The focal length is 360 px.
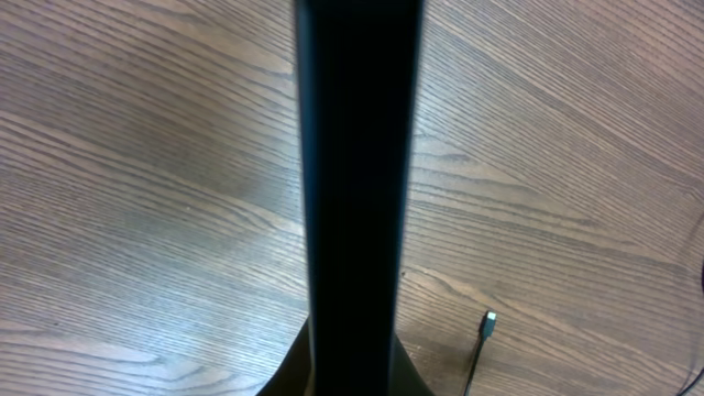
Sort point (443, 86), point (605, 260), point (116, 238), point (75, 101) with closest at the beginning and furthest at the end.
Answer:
point (75, 101)
point (116, 238)
point (443, 86)
point (605, 260)

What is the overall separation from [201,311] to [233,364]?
0.206 feet

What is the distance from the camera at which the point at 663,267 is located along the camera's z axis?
0.442 metres

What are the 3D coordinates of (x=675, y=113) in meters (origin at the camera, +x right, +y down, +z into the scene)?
(0.361, -0.095, 0.396)

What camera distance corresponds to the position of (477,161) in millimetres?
352

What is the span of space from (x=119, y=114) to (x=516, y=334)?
45.2 cm

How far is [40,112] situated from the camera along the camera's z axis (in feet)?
0.856

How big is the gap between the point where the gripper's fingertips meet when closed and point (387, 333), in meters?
0.039

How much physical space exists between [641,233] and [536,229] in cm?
15.1

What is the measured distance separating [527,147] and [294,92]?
0.782 feet

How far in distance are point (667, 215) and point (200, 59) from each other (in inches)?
21.01

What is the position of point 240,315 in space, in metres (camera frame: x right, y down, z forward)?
(-0.104, 0.107, 0.329)

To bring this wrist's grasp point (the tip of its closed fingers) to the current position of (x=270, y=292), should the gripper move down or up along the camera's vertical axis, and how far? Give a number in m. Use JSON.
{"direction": "down", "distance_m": 0.053}

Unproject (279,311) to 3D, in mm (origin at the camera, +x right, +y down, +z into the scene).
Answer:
(-69, 107, 337)

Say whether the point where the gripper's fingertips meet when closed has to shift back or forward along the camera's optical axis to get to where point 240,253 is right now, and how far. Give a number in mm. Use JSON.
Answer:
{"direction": "forward", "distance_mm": 222}

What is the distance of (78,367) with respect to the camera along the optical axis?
0.305 m

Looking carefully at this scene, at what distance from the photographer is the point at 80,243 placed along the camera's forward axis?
0.285 m

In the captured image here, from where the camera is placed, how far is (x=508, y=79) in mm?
342

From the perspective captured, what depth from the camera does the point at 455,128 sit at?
34.0 centimetres

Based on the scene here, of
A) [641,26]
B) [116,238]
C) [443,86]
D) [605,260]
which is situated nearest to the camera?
[116,238]

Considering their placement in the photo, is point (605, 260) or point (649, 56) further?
point (605, 260)

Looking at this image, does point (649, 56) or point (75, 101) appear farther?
point (649, 56)

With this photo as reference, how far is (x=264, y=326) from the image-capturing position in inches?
13.26

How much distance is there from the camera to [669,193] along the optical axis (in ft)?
1.373

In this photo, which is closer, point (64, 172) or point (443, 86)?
point (64, 172)

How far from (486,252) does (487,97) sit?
159 mm

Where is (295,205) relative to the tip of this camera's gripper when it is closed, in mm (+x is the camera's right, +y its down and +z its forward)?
(-51, -28, 225)
